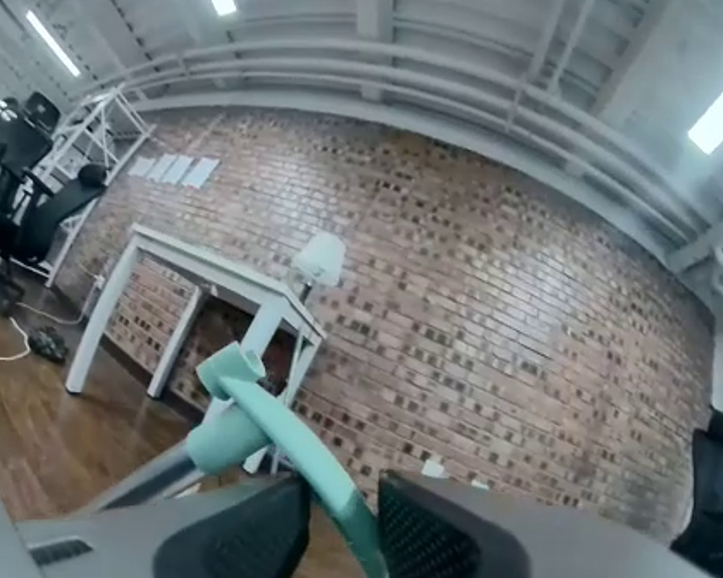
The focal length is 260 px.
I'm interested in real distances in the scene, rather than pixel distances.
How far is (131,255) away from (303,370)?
34.36 inches

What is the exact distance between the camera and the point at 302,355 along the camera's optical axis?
1101 millimetres

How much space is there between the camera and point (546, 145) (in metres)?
1.459

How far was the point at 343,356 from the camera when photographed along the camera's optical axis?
117.8cm

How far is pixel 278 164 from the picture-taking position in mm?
1689

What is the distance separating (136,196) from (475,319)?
2.643m

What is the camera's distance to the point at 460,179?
5.172 ft

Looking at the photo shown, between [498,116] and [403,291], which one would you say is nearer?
[403,291]

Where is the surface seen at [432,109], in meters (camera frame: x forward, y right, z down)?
(1.842, 0.548, -1.399)

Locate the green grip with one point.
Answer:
(267, 417)

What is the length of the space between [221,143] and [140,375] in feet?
5.943

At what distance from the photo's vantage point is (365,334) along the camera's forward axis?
1217mm

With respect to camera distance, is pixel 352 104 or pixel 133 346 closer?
pixel 133 346

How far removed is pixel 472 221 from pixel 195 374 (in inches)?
69.00

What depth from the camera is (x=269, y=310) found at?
2.242 feet

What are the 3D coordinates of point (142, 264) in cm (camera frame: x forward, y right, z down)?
(145.1, -147.7, -23.1)

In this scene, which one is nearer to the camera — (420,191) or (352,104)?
(420,191)

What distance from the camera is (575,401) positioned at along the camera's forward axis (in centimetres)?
103.6
